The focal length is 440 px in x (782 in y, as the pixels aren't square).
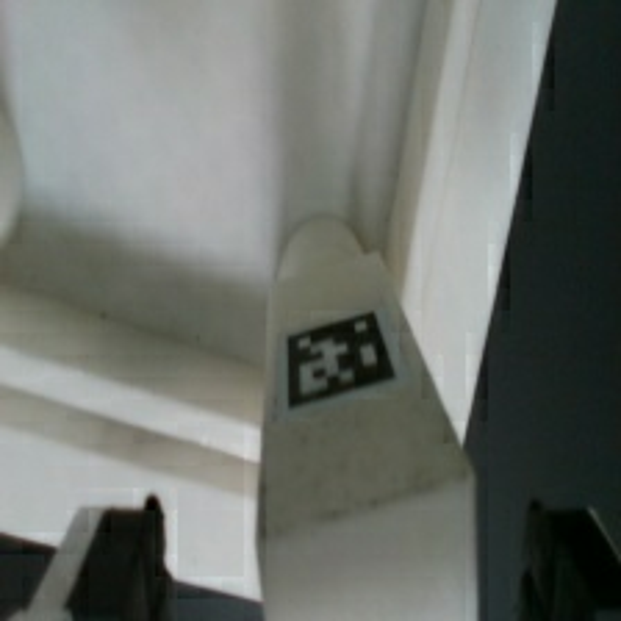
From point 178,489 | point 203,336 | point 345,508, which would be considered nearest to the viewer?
point 345,508

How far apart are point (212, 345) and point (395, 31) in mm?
86

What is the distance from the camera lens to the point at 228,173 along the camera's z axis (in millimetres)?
146

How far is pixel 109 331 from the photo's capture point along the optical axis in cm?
14.6

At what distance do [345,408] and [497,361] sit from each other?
0.109m

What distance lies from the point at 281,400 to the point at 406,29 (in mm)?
91

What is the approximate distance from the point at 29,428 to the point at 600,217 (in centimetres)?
19.4

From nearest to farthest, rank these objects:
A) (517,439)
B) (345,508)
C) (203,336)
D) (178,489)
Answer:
(345,508) < (178,489) < (203,336) < (517,439)

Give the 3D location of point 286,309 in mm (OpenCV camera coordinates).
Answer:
(-7, 0, 112)

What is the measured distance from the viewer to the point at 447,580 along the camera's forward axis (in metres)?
0.067

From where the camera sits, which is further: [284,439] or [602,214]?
[602,214]

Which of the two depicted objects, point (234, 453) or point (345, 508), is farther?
point (234, 453)

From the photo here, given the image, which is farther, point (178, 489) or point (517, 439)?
point (517, 439)

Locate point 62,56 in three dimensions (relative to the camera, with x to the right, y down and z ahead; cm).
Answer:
(-7.8, -4.3, 13.5)

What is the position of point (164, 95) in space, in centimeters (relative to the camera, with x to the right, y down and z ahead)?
(-4.8, -3.8, 14.0)

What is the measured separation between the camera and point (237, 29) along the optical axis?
5.44 inches

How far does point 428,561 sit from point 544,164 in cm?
12.0

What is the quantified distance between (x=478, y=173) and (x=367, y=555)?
8.3 cm

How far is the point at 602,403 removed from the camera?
175 millimetres

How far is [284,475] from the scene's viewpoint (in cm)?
7.2

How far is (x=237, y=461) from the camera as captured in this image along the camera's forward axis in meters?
0.137

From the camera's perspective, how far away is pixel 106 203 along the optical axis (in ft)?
0.472

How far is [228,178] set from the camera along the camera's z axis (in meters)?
0.146
